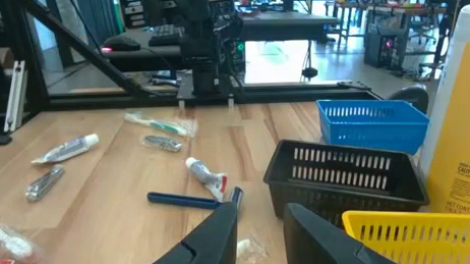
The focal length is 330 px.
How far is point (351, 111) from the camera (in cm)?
59.1
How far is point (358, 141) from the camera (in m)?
0.50
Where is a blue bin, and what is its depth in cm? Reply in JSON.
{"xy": [382, 124], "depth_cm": 48.6}
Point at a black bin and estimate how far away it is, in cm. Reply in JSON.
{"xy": [336, 179], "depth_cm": 42.4}
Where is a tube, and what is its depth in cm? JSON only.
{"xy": [73, 147], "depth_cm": 50.4}
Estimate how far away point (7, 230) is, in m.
0.34
